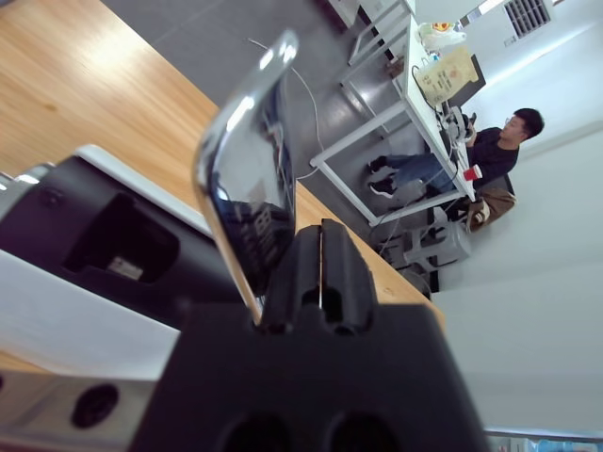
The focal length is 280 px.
Query: the depth at the surface at column 314, row 175?
Options: 0.97m | 3.75m | 7.39m | 1.91m
Result: 1.91m
Query: Between the surface at column 549, row 310 and the surface at column 314, row 175, what's the distance?
Options: 0.95m | 1.78m | 0.50m | 0.27m
Result: 1.78m
Query: Need to know if the surface at column 55, row 106 is further from the camera than the surface at column 542, row 307.
Options: No | Yes
Result: No
Query: does the camera sit more than 0.8m from the surface at column 549, row 310
Options: Yes | No
Result: Yes
Query: Please tell me the depth of the surface at column 195, row 54 as seen from the camera.
Options: 0.69m | 1.47m
Result: 1.47m
